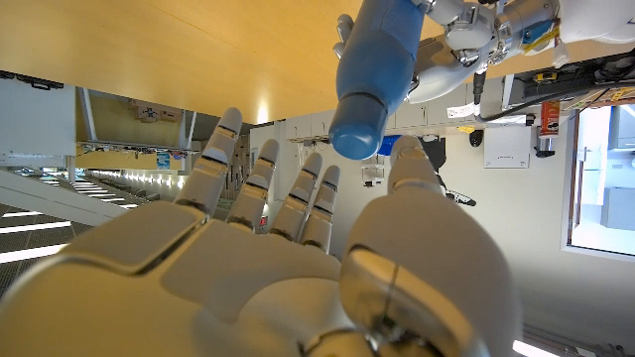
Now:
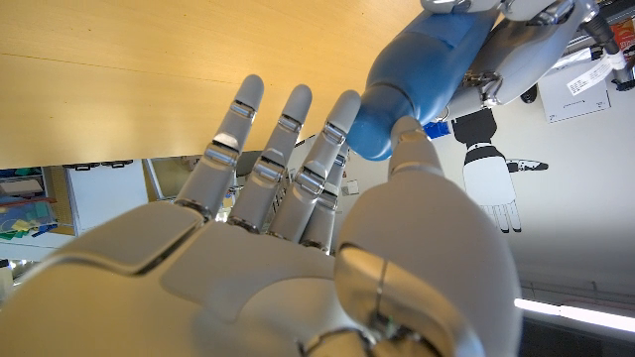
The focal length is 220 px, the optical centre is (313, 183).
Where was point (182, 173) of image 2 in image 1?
[126, 118]
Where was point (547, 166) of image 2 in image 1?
[475, 203]
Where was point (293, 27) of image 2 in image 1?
out of view
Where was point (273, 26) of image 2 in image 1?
out of view
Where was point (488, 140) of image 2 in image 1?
[437, 169]
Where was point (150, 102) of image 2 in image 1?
[101, 21]
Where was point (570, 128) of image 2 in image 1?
[497, 176]
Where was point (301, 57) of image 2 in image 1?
[291, 32]
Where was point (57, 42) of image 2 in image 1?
out of view
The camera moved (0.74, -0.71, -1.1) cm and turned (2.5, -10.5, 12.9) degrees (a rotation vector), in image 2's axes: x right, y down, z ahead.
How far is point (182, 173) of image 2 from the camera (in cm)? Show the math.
In image 1: (126, 118)
Lens distortion: small
With the camera's turn undone = (126, 118) rotated by (-2.5, 10.5, -12.9) degrees = (180, 169)
Shift in y = 169 - 173 = -4 px, too small to triangulate
Depth by eye: about 508.0 cm
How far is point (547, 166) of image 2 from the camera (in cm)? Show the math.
In image 1: (475, 203)
Lens distortion: small
With the camera's turn undone = (475, 203) rotated by (-2.5, 10.5, -12.9) degrees = (550, 169)
Shift in x = 550 - 547 = 3 px, too small to triangulate
Depth by eye: about 363.2 cm
